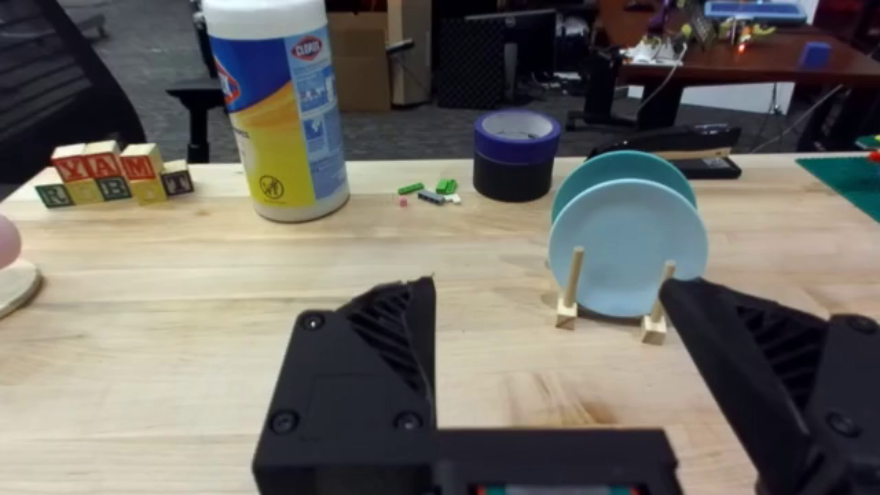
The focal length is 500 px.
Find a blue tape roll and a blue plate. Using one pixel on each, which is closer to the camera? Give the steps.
Blue tape roll: pixel (524, 124), depth: about 60.0 cm
Blue plate: pixel (634, 224), depth: about 38.0 cm
Comparison: 38.0 < 60.0
Closer to the camera: blue plate
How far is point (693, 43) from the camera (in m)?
1.474
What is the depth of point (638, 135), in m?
0.609
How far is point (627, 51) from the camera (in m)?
1.382
